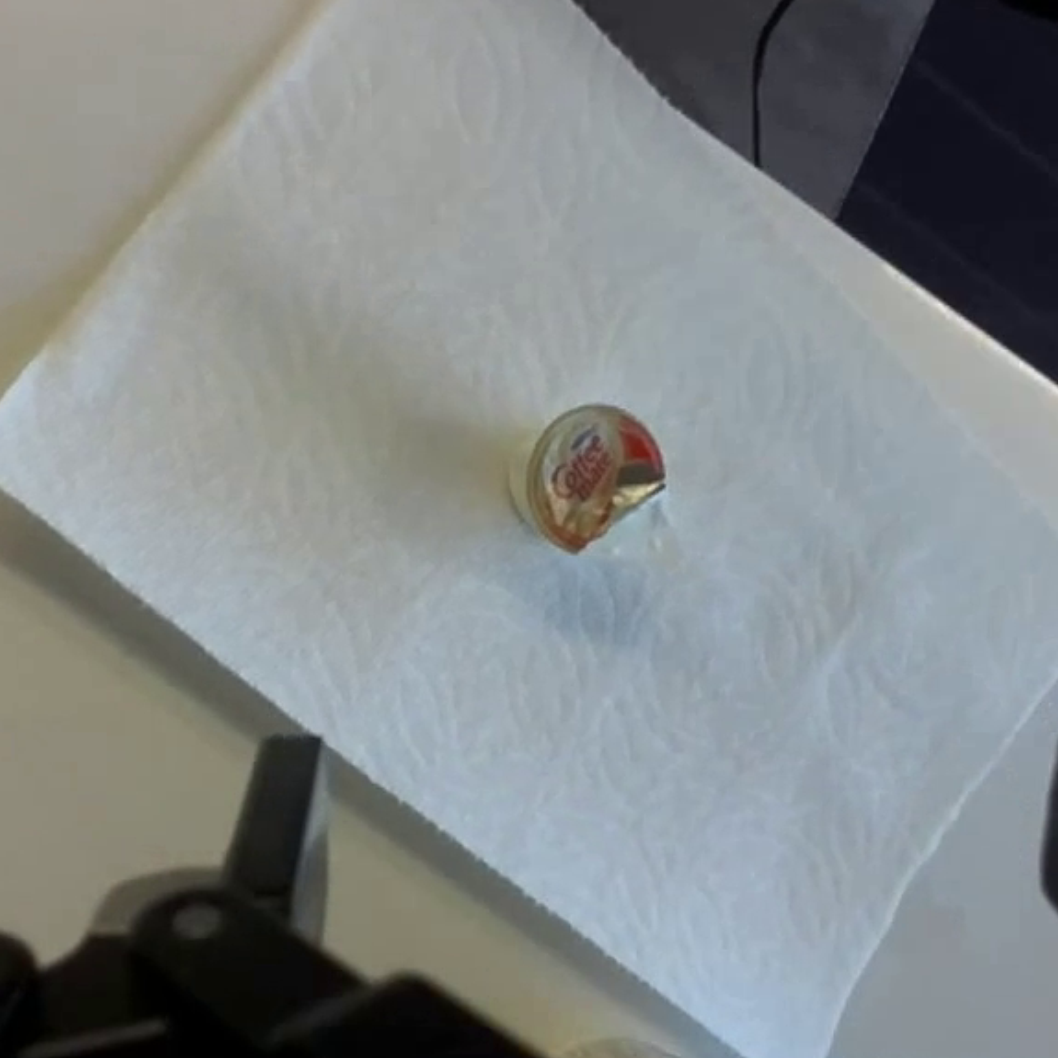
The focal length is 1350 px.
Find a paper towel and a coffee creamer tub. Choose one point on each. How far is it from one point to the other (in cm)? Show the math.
Paper towel: pixel (431, 251), depth ~ 32.4 cm
Coffee creamer tub: pixel (591, 481), depth ~ 31.6 cm
Offset across the image ~ 6.7 cm
Depth offset = 32.4 - 31.6 = 0.8 cm
Total distance = sqrt(offset across the image**2 + depth offset**2) = sqrt(6.7**2 + 0.8**2) = 6.7 cm
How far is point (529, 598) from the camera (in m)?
0.341
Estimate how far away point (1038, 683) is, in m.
0.406
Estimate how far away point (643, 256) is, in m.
0.342
